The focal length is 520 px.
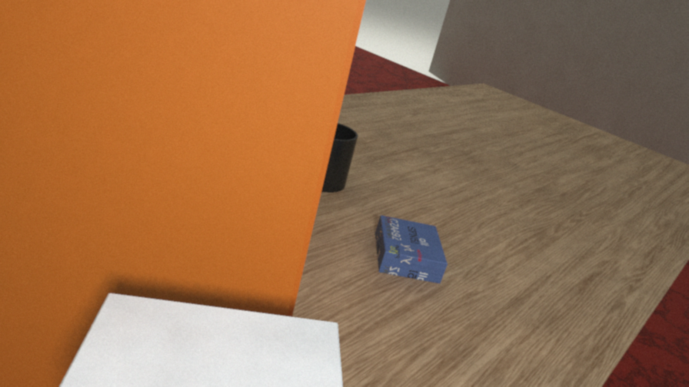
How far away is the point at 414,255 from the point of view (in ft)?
1.890

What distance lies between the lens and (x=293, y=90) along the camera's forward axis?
25.7 centimetres

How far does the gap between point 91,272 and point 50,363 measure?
0.278 ft

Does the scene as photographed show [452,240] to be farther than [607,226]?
No

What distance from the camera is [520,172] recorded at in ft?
3.241

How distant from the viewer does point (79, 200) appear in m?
0.286

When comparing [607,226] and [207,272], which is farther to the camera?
[607,226]

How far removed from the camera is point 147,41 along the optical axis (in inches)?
9.74

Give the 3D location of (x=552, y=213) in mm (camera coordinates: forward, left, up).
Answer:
(844, -338, -33)

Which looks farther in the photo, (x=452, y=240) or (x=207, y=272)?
(x=452, y=240)

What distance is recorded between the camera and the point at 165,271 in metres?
0.307

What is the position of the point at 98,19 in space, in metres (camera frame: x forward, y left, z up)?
(0.243, 0.115, 0.082)

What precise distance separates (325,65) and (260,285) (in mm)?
138

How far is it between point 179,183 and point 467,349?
1.116 feet

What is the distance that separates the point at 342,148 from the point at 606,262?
405mm

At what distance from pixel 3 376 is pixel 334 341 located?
265 millimetres

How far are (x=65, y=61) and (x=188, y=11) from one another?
0.219 feet

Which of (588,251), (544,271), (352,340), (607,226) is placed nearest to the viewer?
(352,340)

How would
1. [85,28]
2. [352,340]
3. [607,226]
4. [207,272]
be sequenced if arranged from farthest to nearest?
[607,226]
[352,340]
[207,272]
[85,28]

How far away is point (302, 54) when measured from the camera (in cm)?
24.9

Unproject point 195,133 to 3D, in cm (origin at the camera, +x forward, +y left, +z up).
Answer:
(26.8, 7.7, 3.1)

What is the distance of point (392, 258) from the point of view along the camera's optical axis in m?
0.573

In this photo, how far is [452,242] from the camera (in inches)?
26.88
